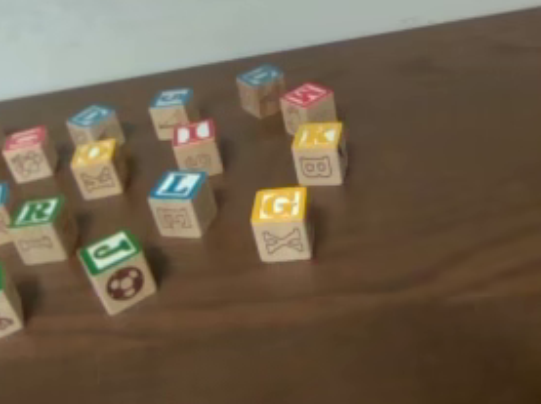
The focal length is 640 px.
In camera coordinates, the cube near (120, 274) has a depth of 0.343 m.
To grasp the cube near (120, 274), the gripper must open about 0.029 m.
